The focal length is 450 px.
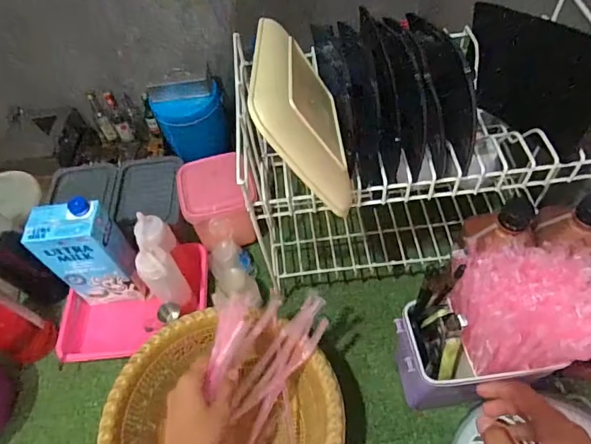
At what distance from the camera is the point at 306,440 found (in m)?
0.588

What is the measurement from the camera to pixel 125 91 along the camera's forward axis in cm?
194.5

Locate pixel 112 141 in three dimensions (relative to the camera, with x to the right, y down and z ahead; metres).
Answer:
(-0.852, -0.372, 2.068)

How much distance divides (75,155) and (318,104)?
1839 millimetres

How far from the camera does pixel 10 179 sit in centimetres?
75.7

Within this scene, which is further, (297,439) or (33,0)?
(33,0)

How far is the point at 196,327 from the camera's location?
575 millimetres

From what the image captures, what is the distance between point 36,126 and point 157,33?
2.107 ft

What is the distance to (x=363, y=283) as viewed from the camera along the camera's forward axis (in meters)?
0.722

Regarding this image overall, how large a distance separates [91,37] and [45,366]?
1.613 metres

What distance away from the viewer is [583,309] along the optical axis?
40.7 centimetres

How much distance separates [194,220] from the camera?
0.682 m

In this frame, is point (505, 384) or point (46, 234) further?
point (46, 234)

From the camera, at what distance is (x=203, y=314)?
57.7 cm

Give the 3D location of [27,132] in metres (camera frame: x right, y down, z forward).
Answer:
(-1.112, -0.372, 1.851)

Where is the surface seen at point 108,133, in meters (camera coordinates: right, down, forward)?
(-0.859, -0.404, 2.046)

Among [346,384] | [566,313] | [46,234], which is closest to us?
[566,313]

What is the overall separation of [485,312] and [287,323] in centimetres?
23.3

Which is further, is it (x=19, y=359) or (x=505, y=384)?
(x=19, y=359)

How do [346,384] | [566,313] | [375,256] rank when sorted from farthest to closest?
[375,256] > [346,384] > [566,313]

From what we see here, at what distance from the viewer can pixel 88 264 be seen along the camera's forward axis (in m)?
0.643

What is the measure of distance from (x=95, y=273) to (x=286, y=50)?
0.434 metres

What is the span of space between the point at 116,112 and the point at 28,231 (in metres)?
1.586
